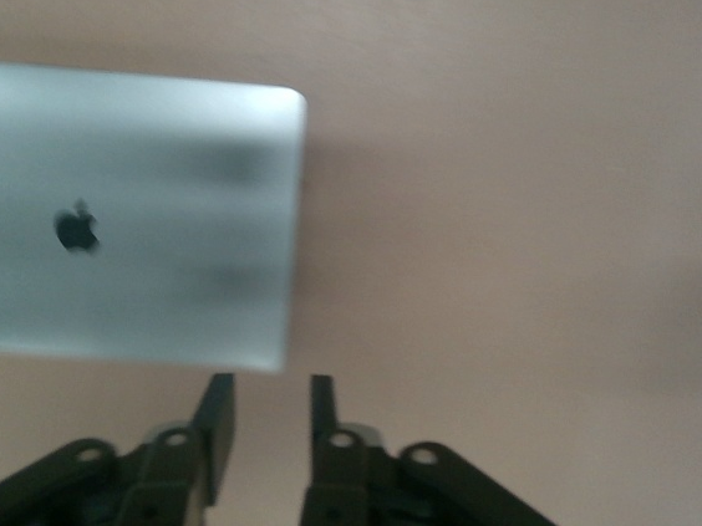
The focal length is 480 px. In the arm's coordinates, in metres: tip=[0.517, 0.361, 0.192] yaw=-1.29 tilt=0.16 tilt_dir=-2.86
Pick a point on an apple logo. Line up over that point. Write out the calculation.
Apple logo: at (72, 226)
Going straight down, the gripper lands at: (288, 242)
Gap right in the picture ≈ -0.152 m
Gap up in the picture ≈ 0.015 m
Picture right, in the arm's axes = (cos(yaw), sin(yaw)) = (cos(-1.29), sin(-1.29)) = (0.277, -0.961)
Picture up, in the arm's axes = (-sin(yaw), cos(yaw)) = (0.961, 0.277)
Move = gap right * picture right + gap up * picture up = -0.152 * (0.277, -0.961) + 0.015 * (0.961, 0.277) = (-0.028, 0.150) m
New position = tip + move = (0.517, 0.361) + (-0.028, 0.150) = (0.489, 0.511) m
Length of the move = sqrt((-0.028)^2 + 0.150^2) = 0.153 m
Already lined up (within 0.02 m)? 0.153 >= 0.02, so no
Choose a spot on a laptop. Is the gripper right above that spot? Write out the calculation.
Laptop: at (97, 214)
Going straight down, the gripper lands at: (288, 242)
Gap right in the picture ≈ -0.133 m
Gap up in the picture ≈ 0.024 m
Picture right, in the arm's axes = (cos(yaw), sin(yaw)) = (cos(-1.29), sin(-1.29)) = (0.277, -0.961)
Picture up, in the arm's axes = (-sin(yaw), cos(yaw)) = (0.961, 0.277)
Move = gap right * picture right + gap up * picture up = -0.133 * (0.277, -0.961) + 0.024 * (0.961, 0.277) = (-0.014, 0.134) m
New position = tip + move = (0.517, 0.361) + (-0.014, 0.134) = (0.503, 0.495) m
Length of the move = sqrt((-0.014)^2 + 0.134^2) = 0.135 m
Lined up (within 0.02 m)? 0.135 >= 0.02, so no
